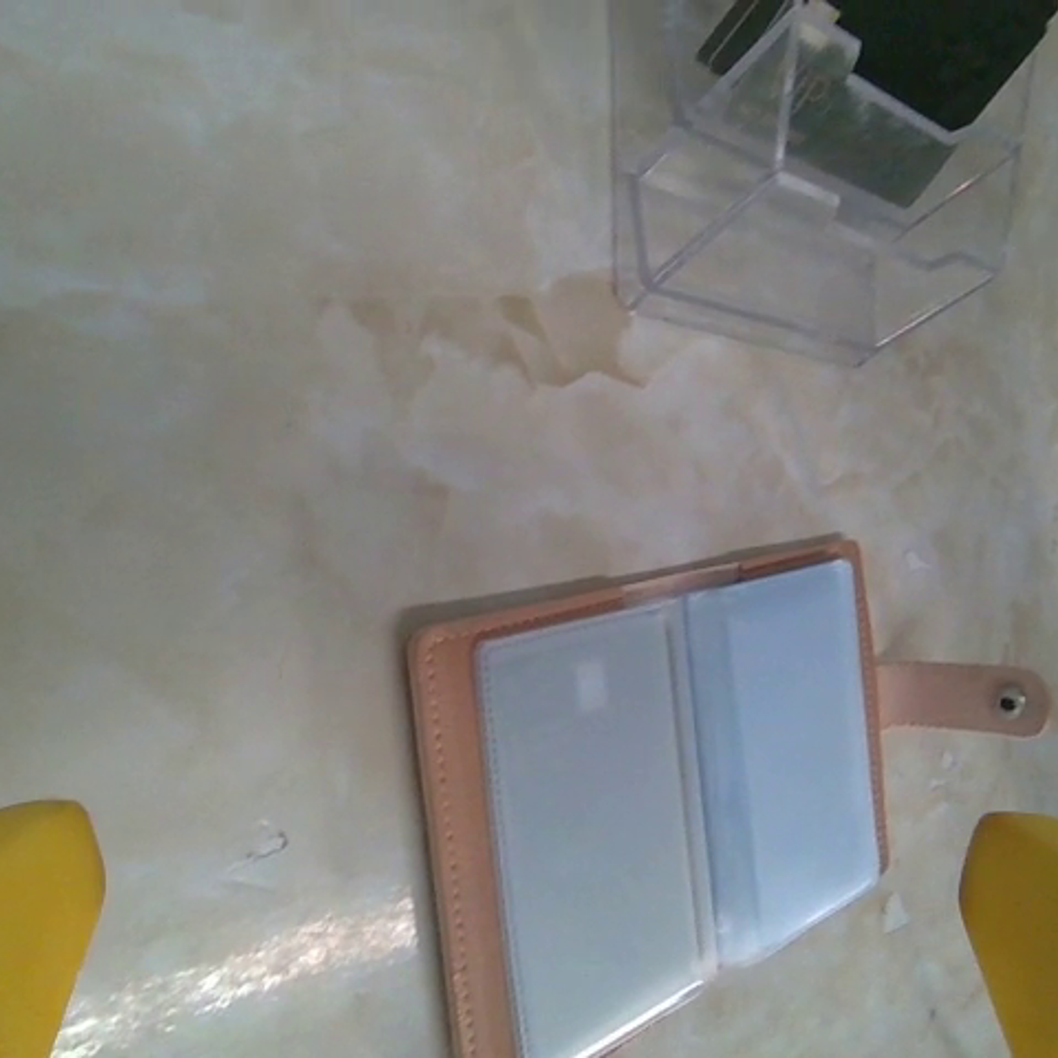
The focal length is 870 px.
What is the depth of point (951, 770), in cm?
30.2
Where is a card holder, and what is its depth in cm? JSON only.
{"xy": [653, 750], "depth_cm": 20.3}
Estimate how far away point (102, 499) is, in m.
0.14
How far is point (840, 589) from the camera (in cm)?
25.0
